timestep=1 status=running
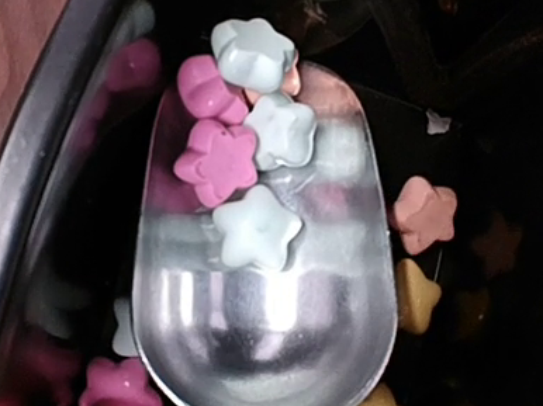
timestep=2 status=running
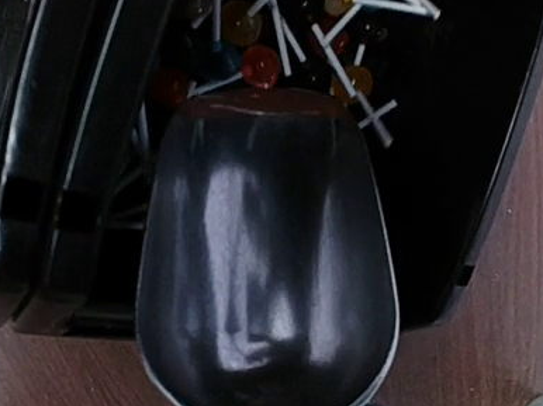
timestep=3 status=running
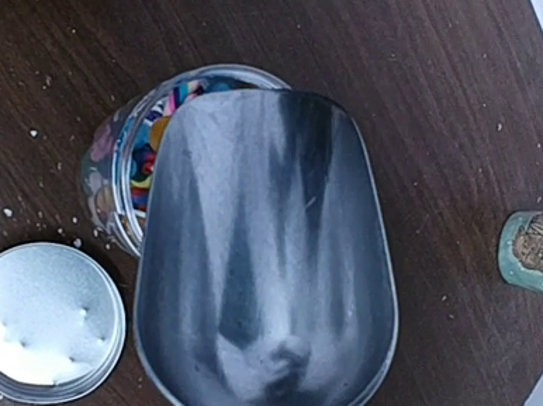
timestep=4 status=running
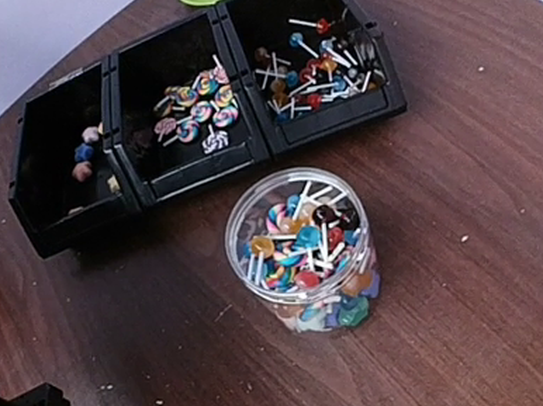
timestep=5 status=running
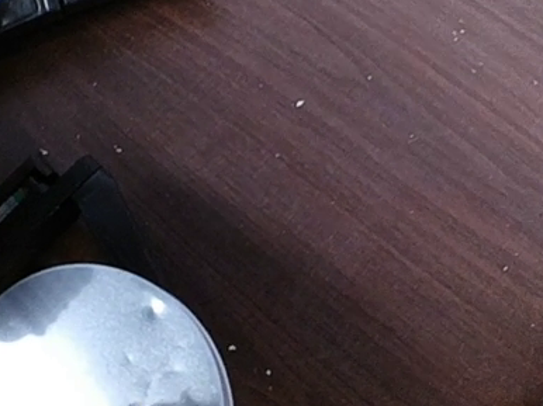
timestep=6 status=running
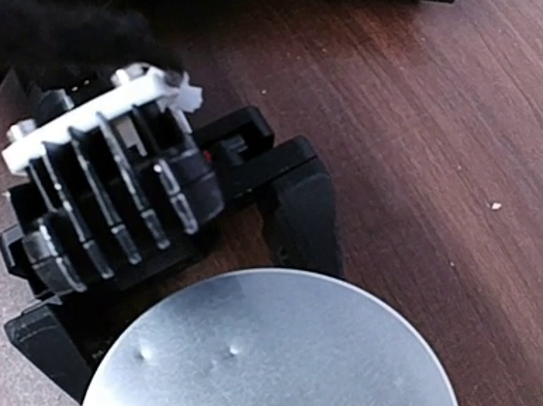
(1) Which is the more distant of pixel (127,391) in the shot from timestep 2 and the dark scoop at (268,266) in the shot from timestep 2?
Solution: pixel (127,391) in the shot from timestep 2
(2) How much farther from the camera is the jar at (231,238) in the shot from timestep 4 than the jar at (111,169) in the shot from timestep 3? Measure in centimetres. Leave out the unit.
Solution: 11.9
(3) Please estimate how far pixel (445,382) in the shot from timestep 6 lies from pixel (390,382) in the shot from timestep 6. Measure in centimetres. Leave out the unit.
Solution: 1.2
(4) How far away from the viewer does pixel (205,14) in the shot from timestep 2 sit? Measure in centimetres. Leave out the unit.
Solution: 14.5
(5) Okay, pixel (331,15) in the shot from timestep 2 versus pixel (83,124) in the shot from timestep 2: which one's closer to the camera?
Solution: pixel (83,124) in the shot from timestep 2
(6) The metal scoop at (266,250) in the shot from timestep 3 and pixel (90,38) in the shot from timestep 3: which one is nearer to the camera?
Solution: metal scoop at (266,250) in the shot from timestep 3
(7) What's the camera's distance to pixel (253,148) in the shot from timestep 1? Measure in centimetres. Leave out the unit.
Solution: 11.6
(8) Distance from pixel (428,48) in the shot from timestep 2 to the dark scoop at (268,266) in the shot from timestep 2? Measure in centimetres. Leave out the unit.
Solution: 10.9
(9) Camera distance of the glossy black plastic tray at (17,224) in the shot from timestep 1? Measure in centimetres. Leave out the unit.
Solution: 6.2
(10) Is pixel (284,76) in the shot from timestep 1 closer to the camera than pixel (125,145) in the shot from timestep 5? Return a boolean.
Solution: true
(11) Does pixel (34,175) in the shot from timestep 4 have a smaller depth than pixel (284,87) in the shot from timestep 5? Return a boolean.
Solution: false
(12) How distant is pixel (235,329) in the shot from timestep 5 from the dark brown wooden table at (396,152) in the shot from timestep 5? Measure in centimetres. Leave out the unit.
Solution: 14.2
